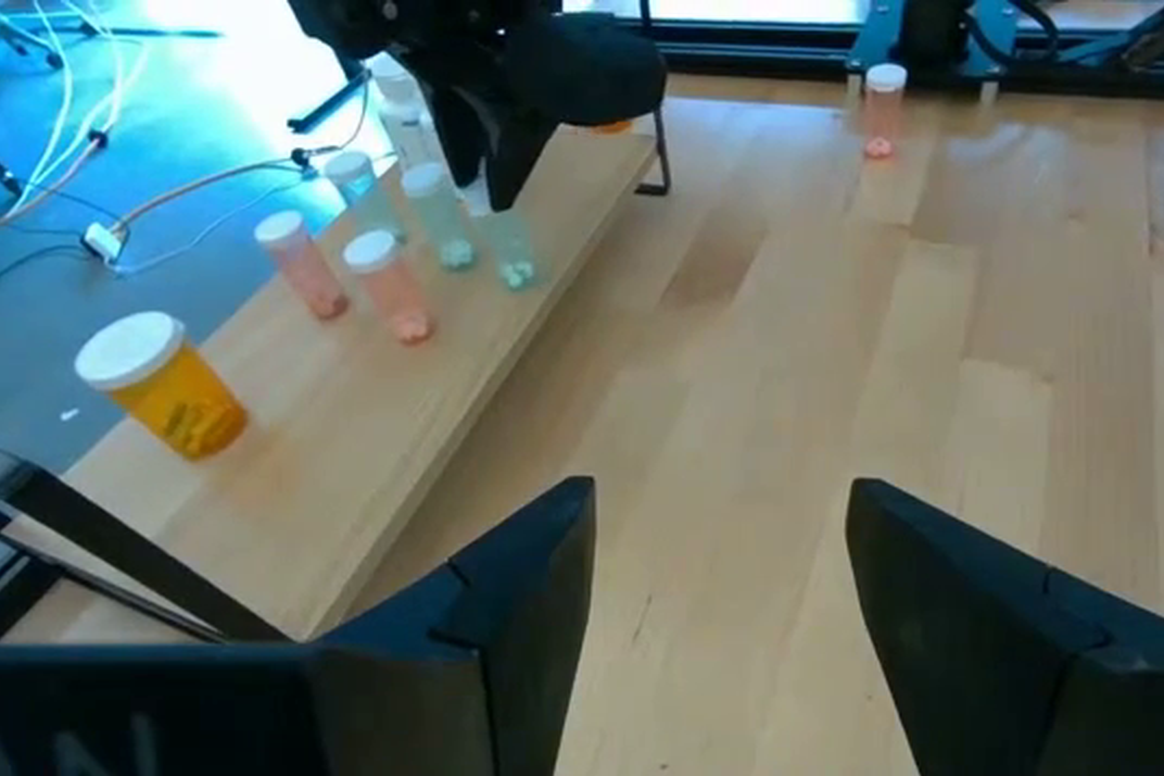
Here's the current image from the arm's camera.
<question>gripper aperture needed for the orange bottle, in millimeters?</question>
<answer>43 millimeters</answer>
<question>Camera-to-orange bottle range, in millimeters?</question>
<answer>335 millimeters</answer>
